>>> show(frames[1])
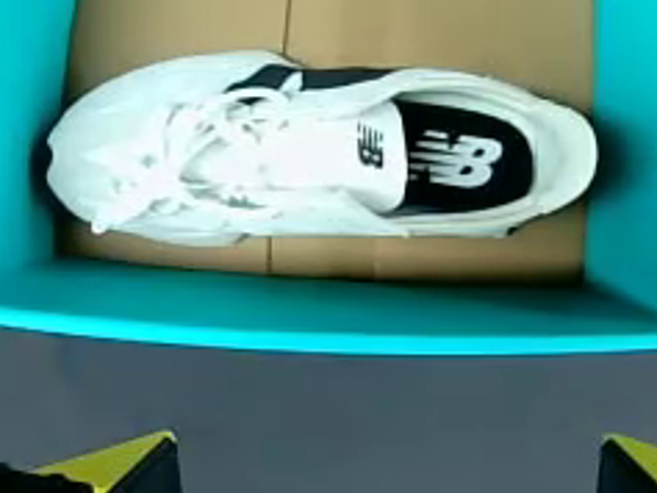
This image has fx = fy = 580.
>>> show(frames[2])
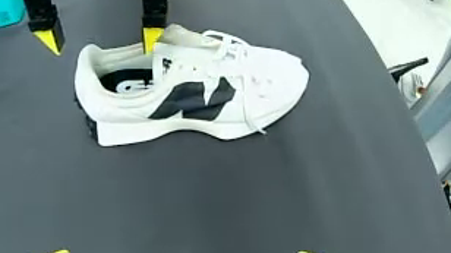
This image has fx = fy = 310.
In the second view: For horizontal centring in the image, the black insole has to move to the right.
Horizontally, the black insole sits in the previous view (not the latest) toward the right.
